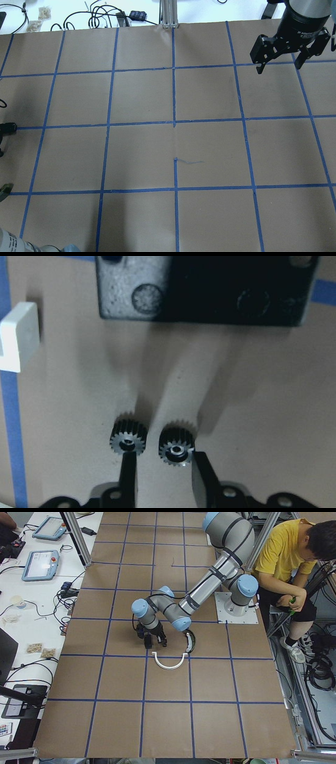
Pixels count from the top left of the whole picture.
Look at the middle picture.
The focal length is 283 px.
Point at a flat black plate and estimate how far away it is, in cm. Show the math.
Pixel: (208, 278)
Edge pixels: (96, 267), (313, 277)
Size in pixels = sqrt((313 - 96)^2 + (277 - 267)^2) = 217 px
True size ≈ 8.8 cm
Distance from the camera = focal length * true size / size in pixels = 283 * 8.8 / 217 = 11.5 cm
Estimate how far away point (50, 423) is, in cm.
17.7
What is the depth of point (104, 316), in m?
0.128
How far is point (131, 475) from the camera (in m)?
0.131
